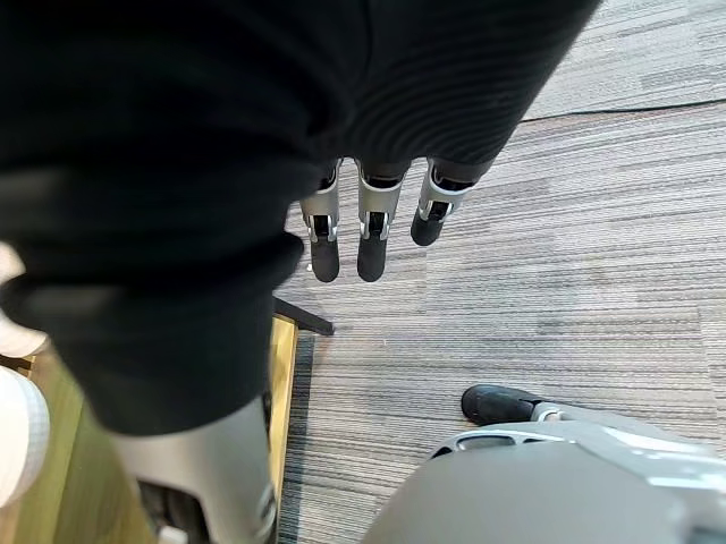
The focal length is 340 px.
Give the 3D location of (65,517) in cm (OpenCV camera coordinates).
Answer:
(-23.4, 18.8, 27.1)

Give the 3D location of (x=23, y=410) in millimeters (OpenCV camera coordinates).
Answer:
(-215, 81, 219)

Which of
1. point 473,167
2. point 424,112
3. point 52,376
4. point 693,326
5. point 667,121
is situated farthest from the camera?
point 667,121

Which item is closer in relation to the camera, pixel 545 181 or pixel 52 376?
pixel 52 376

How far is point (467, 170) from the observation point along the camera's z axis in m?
0.104

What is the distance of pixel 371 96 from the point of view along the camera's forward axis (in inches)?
2.38

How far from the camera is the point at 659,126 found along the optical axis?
0.516 metres

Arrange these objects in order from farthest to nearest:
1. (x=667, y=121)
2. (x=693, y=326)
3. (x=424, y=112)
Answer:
1. (x=667, y=121)
2. (x=693, y=326)
3. (x=424, y=112)

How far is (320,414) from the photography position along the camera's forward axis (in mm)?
614

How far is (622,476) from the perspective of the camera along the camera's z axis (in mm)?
107

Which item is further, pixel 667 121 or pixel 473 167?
pixel 667 121

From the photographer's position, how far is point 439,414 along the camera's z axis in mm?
535

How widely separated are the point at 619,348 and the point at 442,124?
0.537 m

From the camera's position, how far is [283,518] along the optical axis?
589 mm

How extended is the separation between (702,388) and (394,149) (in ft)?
1.862

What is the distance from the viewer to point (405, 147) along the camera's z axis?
0.076 meters

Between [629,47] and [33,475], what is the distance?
36.28 inches

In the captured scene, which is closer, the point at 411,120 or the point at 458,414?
the point at 411,120

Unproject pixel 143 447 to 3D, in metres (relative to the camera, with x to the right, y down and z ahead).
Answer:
(-0.033, 0.026, 0.054)

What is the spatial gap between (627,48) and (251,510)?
0.830 m

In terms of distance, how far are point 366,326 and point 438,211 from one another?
0.494 m

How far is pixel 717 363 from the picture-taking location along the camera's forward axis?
1.368 ft

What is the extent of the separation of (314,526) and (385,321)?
14.10 inches
